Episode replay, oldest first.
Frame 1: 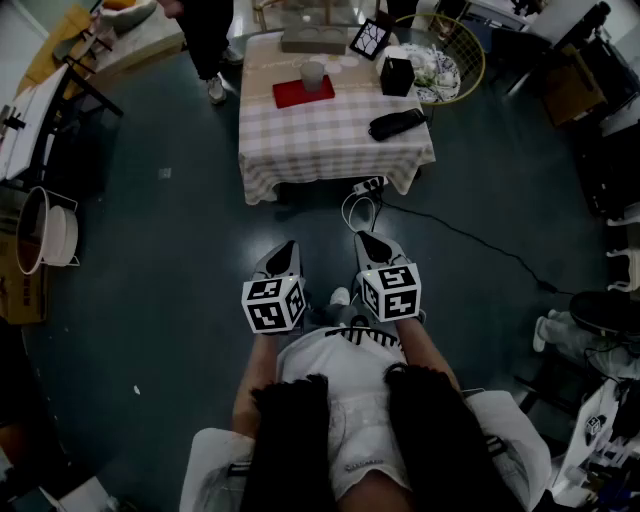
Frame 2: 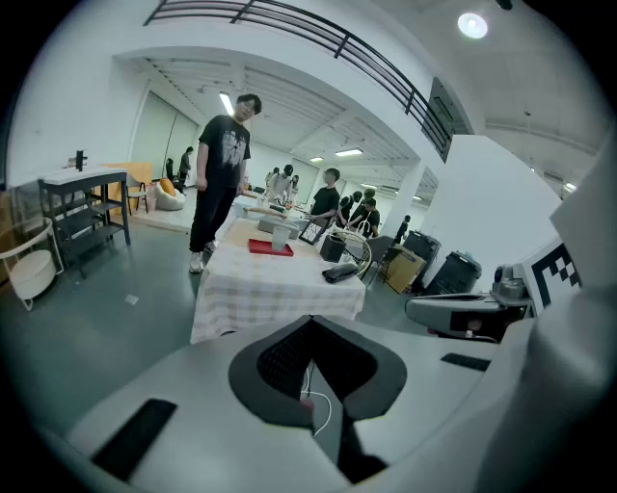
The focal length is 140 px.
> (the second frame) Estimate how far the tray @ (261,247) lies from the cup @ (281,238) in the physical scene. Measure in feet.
About 0.3 ft, straight-line.
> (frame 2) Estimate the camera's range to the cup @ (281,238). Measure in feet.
Maybe 2.1 ft.
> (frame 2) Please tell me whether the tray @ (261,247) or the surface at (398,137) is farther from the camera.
I'd go with the surface at (398,137).
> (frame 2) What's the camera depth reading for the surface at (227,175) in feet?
Close to 3.5 ft.
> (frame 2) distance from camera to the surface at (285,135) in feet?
13.1 ft or so.
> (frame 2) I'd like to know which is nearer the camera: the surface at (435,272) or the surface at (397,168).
The nearer one is the surface at (435,272).
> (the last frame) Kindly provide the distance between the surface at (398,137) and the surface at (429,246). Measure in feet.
About 6.2 ft.
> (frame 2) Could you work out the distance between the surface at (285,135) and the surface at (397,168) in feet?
That's roughly 11.7 ft.
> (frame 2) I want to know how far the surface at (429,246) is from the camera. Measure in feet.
Maybe 6.7 ft.
